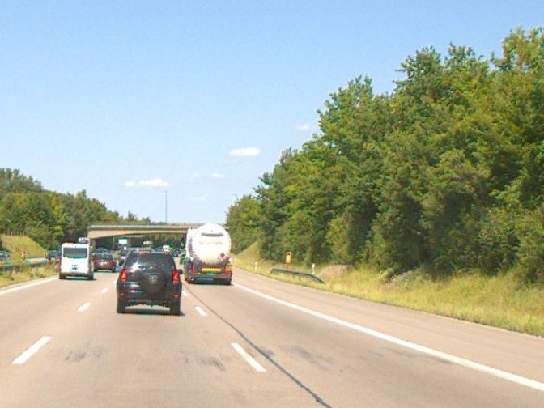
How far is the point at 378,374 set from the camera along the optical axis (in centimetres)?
1775

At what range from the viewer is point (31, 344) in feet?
69.6

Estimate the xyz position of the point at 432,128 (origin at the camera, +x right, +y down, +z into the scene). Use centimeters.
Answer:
(791, -356, 6569)

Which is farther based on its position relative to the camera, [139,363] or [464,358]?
[464,358]

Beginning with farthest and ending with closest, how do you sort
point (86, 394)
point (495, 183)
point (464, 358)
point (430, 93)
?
point (430, 93) → point (495, 183) → point (464, 358) → point (86, 394)

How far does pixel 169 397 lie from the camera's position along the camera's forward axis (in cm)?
1387

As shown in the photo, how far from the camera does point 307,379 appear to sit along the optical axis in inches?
664

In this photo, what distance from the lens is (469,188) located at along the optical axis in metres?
58.6

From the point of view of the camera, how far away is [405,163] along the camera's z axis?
212 ft

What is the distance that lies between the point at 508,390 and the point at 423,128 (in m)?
49.9

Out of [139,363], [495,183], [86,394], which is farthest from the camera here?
[495,183]

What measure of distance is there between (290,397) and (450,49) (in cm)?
5876

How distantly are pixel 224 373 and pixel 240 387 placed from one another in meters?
1.80

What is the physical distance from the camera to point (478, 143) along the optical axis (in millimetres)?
57570

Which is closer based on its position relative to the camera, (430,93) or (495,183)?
(495,183)

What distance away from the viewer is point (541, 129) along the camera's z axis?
178ft

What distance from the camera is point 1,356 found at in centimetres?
1853

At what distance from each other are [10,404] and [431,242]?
167ft

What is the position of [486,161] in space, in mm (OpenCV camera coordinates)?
(8798, -1655, 54901)

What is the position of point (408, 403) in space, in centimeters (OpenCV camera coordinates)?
(145, 203, 1396)

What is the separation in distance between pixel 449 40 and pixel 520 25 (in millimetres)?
3813

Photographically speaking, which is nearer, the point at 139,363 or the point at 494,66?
the point at 139,363

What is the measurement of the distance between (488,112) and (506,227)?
17.4 ft
